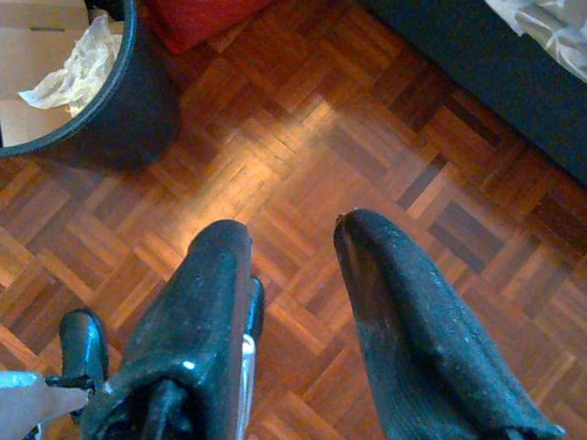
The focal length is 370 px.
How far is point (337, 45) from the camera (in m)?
0.672
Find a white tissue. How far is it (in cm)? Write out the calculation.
Pixel: (71, 86)
Edges: (43, 108), (118, 35)
Apparent size = sqrt((118 - 43)^2 + (108 - 35)^2) = 105 px
Physical size: about 14.6 cm
Depth = focal length * physical size / apparent size = 370 * 14.6 / 105 = 51.4 cm
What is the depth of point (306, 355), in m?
0.659
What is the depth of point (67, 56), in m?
0.516
